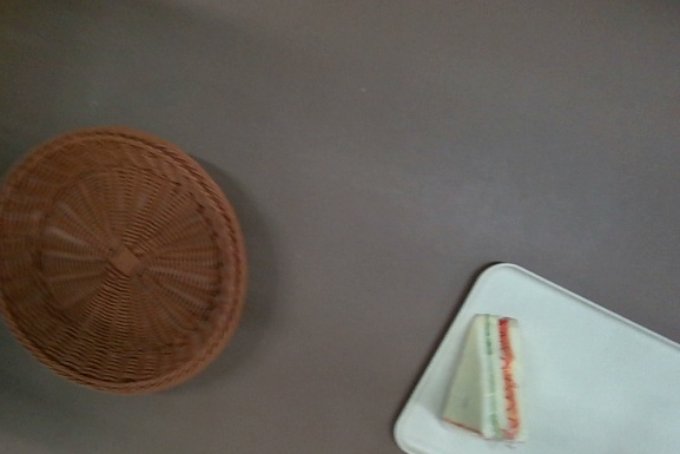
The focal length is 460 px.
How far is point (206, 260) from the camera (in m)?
0.525
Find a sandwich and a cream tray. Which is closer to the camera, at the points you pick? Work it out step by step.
Sandwich: at (489, 377), depth ≈ 49.6 cm
Cream tray: at (598, 410), depth ≈ 55.5 cm
Compare the depths: 49.6 < 55.5
Closer to the camera: sandwich
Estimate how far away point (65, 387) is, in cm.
58.2
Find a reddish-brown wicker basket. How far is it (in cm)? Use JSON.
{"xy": [113, 256], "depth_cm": 52.7}
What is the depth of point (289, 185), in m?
0.520
